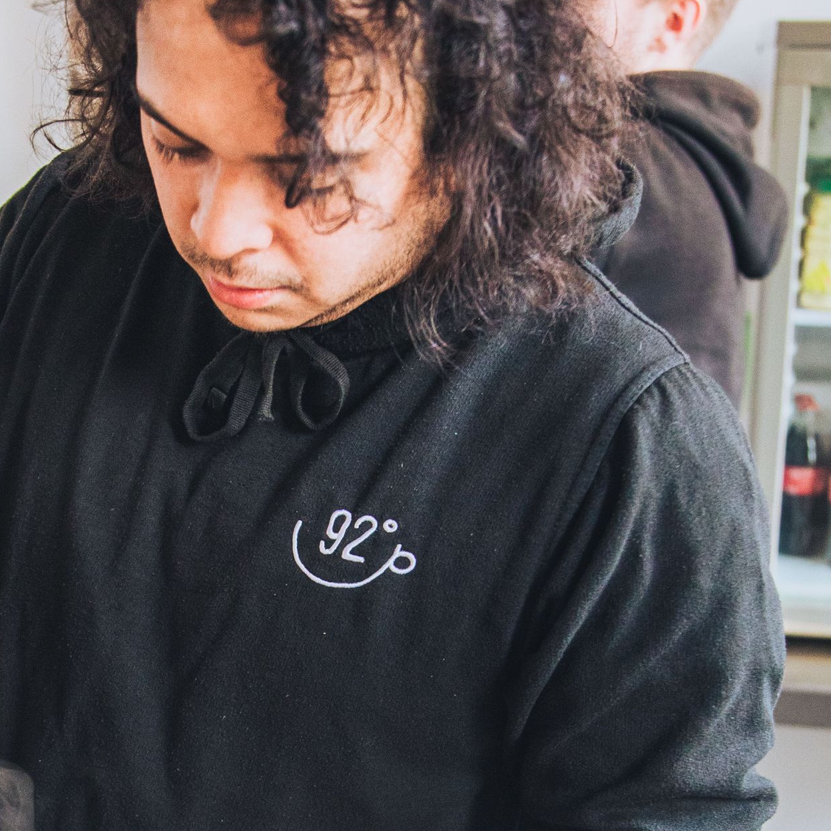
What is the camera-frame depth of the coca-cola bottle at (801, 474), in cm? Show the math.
Edge pixels: (810, 394), (801, 556)
True size across the view ≈ 27.3 cm
Apparent size = √((810 - 801)² + (556 - 394)²) = 162 px
Focal length ≈ 1330 px
Distance from the camera = focal length · true size / apparent size = 1330 · 27.3 / 162 = 224.1 cm
